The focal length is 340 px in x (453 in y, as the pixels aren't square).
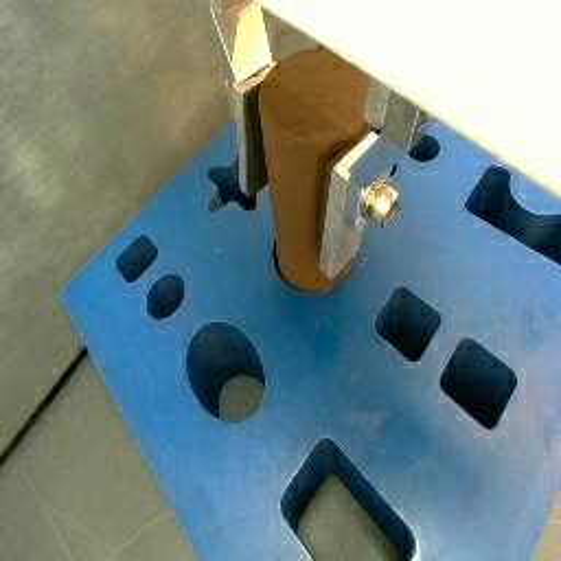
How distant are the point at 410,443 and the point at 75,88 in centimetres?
27.2

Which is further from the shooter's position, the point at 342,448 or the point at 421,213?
the point at 421,213

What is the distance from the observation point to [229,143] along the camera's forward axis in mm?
240

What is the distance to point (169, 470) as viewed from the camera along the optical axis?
5.73 inches

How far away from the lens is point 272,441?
149mm

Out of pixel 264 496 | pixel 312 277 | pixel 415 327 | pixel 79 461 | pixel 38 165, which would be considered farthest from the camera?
pixel 38 165

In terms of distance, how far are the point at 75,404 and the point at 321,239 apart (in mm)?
187

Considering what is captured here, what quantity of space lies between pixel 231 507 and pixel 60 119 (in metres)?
0.226

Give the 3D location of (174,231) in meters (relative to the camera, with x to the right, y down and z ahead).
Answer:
(-0.061, -0.024, 0.209)

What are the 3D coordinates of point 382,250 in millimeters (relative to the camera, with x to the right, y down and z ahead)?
(59, -13, 186)

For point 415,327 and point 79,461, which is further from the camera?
point 79,461

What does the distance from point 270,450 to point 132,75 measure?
23.5cm

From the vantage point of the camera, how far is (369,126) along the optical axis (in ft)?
0.388

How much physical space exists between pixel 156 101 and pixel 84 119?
0.177ft

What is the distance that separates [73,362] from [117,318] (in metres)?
0.085

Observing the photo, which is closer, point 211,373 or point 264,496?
point 264,496

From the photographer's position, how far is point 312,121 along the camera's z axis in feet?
0.393

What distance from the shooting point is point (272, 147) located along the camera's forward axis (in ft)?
0.416

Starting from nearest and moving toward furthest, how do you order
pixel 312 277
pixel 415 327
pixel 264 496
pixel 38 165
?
pixel 264 496 → pixel 312 277 → pixel 415 327 → pixel 38 165

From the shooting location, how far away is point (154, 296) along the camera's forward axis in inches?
7.69

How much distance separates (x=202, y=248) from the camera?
206 millimetres

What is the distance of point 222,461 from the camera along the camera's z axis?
0.147 metres

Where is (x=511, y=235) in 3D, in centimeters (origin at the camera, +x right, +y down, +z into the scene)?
(12.8, -1.9, 18.3)
